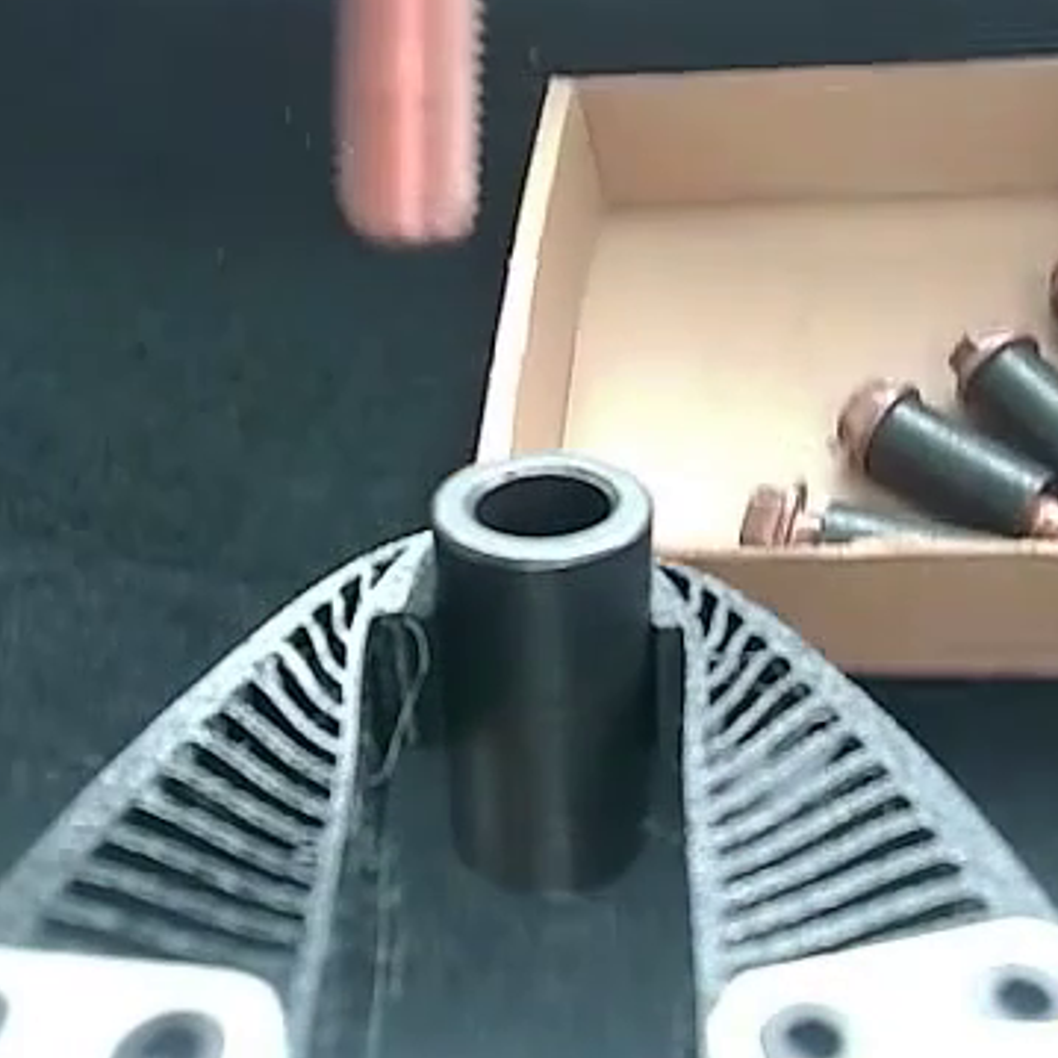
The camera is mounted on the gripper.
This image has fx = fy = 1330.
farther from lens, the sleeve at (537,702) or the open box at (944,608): The open box
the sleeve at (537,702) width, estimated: 20 millimeters
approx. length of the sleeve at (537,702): 40 millimeters
